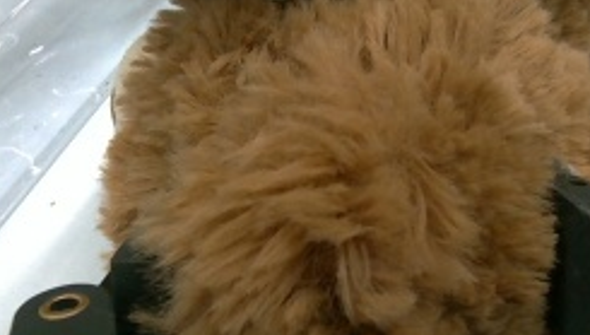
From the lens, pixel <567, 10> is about five inches away.
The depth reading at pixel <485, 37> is three inches.
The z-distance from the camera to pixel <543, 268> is three inches.
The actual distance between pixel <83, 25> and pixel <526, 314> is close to twelve inches.
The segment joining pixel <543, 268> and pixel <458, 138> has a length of one inch.
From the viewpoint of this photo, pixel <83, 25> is twelve inches away.
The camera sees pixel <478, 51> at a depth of three inches.
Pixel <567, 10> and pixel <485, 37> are three inches apart.
